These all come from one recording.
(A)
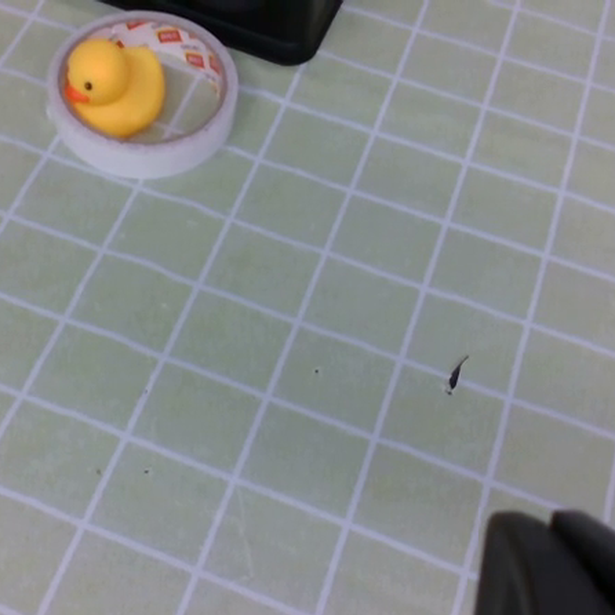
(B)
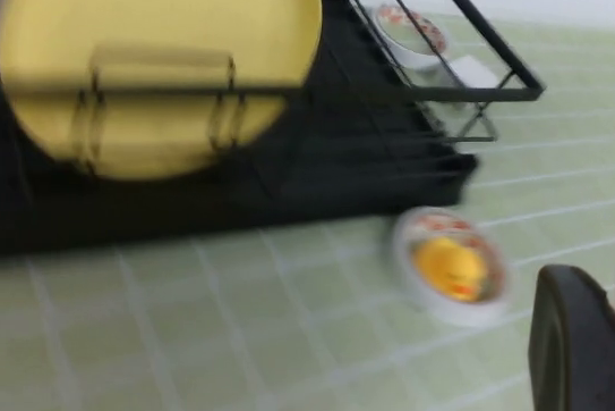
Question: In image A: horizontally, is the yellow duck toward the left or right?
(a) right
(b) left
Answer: (b)

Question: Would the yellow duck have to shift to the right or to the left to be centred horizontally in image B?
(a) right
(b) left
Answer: (b)

